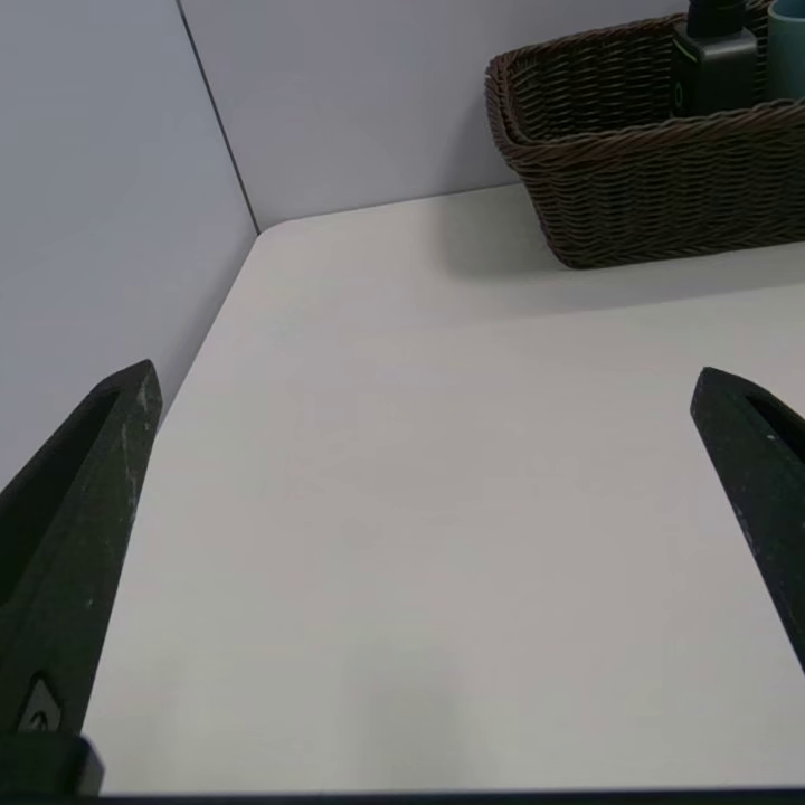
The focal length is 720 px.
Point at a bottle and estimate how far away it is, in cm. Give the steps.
Position in the image: (716, 46)
Edges: (672, 56), (756, 59)
Span in pixels = sqrt((756 - 672)^2 + (59 - 56)^2) = 84 px
True span: about 4.9 cm
Depth = focal length * true span / span in pixels = 720 * 4.9 / 84 = 42.0 cm
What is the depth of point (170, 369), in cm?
50.5
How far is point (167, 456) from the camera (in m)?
0.432
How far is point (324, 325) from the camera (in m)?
0.509
